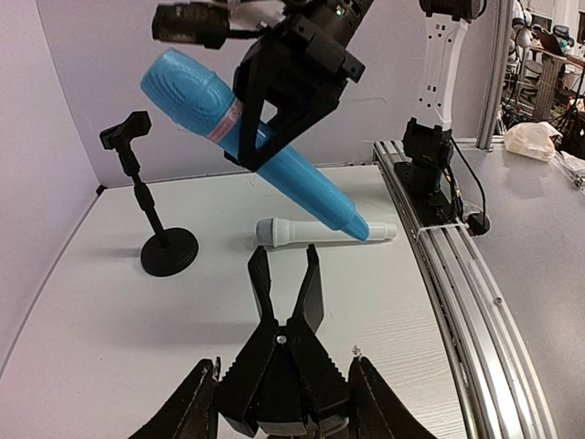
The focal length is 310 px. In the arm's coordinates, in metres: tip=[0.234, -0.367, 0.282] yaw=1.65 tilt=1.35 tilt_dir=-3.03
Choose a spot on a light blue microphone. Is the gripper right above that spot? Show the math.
Light blue microphone: at (181, 86)
Where the gripper would land: below the image
Error right in the image: about -0.058 m
Error up in the image: about 0.150 m
Image right, in the arm's axes = (cos(yaw), sin(yaw)) = (cos(1.65), sin(1.65)) = (-0.079, 0.997)
Image up, in the arm's axes = (-sin(yaw), cos(yaw)) = (-0.997, -0.079)
Move = error right * image right + error up * image up = -0.058 * (-0.079, 0.997) + 0.150 * (-0.997, -0.079) = (-0.145, -0.070) m
Goal = tip + move = (0.234, -0.367) + (-0.145, -0.070) = (0.089, -0.437) m
Length of the move = sqrt((-0.145)^2 + (-0.070)^2) = 0.161 m
Lined up (within 0.02 m)? 0.161 >= 0.02, so no
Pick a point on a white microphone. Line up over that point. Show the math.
White microphone: at (275, 232)
Where the gripper would land: below the image
Error right in the image: about -0.043 m
Error up in the image: about 0.333 m
Image right, in the arm's axes = (cos(yaw), sin(yaw)) = (cos(1.65), sin(1.65)) = (-0.079, 0.997)
Image up, in the arm's axes = (-sin(yaw), cos(yaw)) = (-0.997, -0.079)
Move = error right * image right + error up * image up = -0.043 * (-0.079, 0.997) + 0.333 * (-0.997, -0.079) = (-0.329, -0.069) m
Goal = tip + move = (0.234, -0.367) + (-0.329, -0.069) = (-0.095, -0.436) m
Length of the move = sqrt((-0.329)^2 + (-0.069)^2) = 0.336 m
Lined up before the move (within 0.02 m)? 0.336 >= 0.02, so no
